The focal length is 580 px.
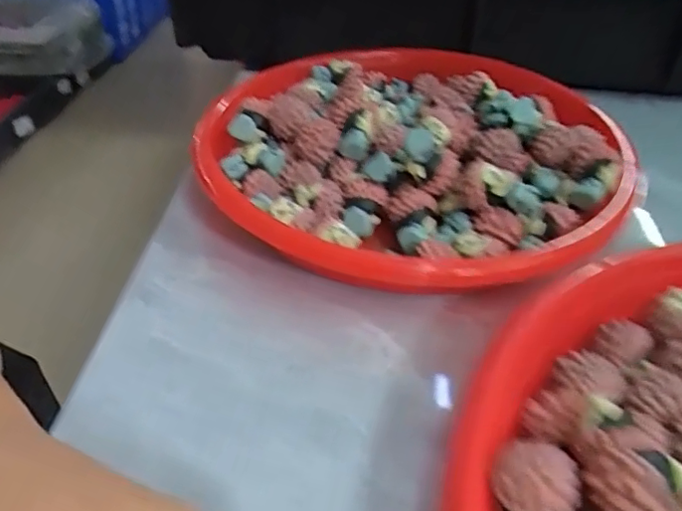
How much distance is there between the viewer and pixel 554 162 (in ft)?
0.840

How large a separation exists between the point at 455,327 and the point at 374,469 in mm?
66

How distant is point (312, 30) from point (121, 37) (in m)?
2.585

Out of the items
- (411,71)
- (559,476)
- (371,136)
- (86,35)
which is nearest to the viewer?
(559,476)

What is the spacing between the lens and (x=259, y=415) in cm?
18.5

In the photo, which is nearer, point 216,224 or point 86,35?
point 216,224

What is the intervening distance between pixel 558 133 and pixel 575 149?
1.0 centimetres

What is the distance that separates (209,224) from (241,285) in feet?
0.146

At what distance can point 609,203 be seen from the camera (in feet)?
0.746

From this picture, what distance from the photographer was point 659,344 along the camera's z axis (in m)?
0.190

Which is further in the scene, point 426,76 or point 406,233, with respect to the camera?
point 426,76

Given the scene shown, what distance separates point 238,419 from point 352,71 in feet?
0.691

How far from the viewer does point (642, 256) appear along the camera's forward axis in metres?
0.202

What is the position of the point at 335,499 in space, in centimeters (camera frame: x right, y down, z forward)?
(-0.2, 6.9, 16.4)

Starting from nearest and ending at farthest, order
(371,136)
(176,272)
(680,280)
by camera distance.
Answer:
1. (680,280)
2. (176,272)
3. (371,136)

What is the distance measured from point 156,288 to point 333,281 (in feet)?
0.227

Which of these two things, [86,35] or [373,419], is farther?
[86,35]

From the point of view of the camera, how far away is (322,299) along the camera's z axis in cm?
22.4

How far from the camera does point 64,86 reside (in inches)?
91.69

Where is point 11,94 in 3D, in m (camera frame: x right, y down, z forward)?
(-1.330, -0.648, 2.324)

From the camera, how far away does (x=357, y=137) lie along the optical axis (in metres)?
0.253

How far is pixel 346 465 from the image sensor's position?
6.72 inches

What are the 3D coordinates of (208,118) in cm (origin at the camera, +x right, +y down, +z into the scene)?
(-6.0, -6.2, 26.2)
